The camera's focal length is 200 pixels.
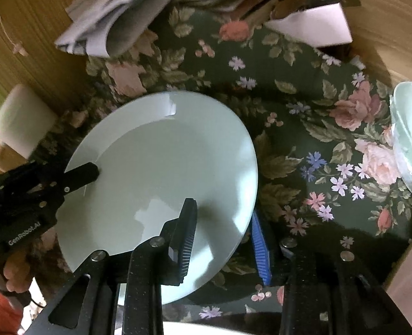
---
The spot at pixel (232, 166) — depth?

5.1 in

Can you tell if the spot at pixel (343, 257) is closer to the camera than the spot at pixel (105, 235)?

yes

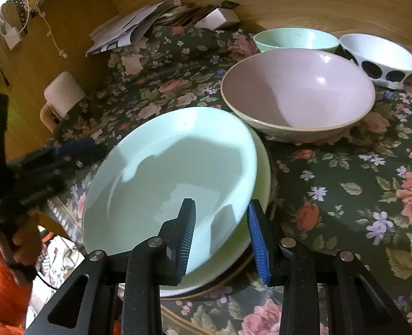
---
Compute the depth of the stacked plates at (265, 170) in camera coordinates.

5.5 in

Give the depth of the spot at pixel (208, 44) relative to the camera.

11.9 in

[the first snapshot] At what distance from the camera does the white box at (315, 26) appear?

4.0 in

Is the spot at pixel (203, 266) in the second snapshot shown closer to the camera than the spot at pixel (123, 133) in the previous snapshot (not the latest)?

yes

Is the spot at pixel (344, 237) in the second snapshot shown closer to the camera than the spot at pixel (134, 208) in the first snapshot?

yes

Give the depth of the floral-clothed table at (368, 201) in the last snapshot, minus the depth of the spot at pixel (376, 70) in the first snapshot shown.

-0.9 in

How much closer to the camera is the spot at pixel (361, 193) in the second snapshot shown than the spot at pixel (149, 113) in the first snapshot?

1.9 in

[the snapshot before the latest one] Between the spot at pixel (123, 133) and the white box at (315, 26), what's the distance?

7.6 in

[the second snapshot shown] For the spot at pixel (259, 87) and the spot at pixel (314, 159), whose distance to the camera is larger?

the spot at pixel (259, 87)

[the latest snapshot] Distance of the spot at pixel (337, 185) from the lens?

5.4 in

